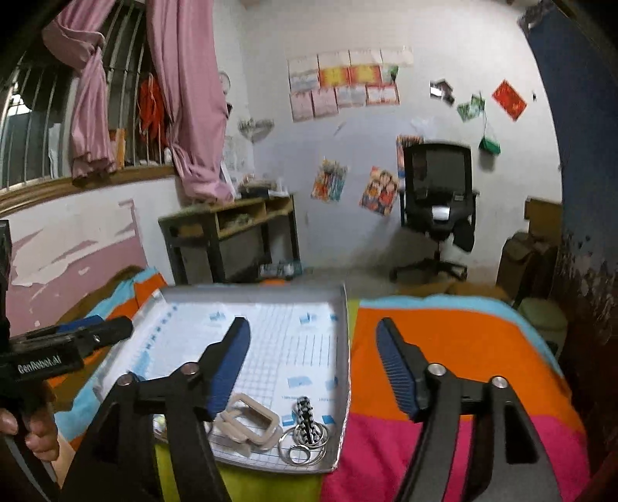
Q1. is the surface at <260, 327> further away than 20 centimeters from cam
Write 1 for yes and 0 for no.
A1. 1

Q2. Determine the distance from the surface at <491, 193> to the surface at <337, 415>. Use cm.
A2. approx. 223.6 centimeters

Q3. Measure how far the surface at <420, 241> and the surface at <290, 435> are from each other. Use cm.
A3. approx. 203.5 centimeters

Q4. Guess how far the surface at <491, 193> is from the lens. Use cm.
A4. approx. 158.9 centimeters

